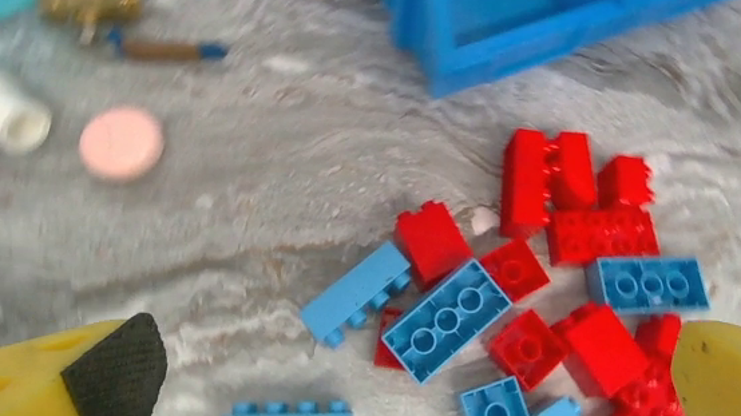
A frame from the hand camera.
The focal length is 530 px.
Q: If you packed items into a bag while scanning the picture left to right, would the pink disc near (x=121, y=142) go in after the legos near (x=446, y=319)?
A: No.
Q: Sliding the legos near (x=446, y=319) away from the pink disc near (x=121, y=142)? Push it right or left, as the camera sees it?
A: Right.
